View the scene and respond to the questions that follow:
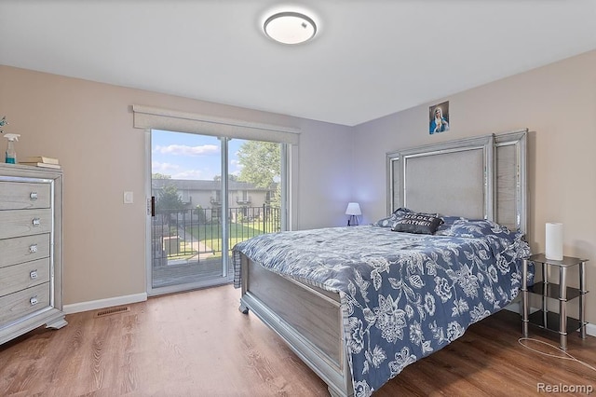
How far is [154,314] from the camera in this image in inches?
112

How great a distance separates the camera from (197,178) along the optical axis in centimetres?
369

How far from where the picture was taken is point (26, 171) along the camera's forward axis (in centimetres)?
226

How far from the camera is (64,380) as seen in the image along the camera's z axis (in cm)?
181

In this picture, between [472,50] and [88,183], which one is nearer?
[472,50]

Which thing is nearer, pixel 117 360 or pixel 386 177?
pixel 117 360

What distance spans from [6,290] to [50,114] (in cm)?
168

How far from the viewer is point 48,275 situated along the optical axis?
2.46m

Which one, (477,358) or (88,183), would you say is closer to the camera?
(477,358)

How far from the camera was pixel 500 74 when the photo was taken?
282 centimetres

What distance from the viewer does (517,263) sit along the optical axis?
8.22 feet

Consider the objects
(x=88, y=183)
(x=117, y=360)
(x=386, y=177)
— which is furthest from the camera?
(x=386, y=177)

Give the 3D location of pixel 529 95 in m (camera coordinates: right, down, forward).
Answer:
(2.27, -1.01, 2.75)

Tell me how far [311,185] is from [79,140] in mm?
2960

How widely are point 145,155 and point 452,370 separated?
3.56m

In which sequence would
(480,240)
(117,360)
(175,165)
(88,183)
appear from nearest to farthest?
(117,360) < (480,240) < (88,183) < (175,165)

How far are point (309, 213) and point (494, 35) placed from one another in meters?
3.04

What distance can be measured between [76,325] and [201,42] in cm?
275

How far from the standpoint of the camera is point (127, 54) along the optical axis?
7.88ft

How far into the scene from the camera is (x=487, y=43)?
225 centimetres

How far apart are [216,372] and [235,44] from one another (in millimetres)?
2439

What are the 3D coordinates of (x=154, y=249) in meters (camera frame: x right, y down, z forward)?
(-1.76, 0.62, 3.44)

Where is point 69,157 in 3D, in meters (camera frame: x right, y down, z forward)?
(-2.34, -0.42, 2.87)
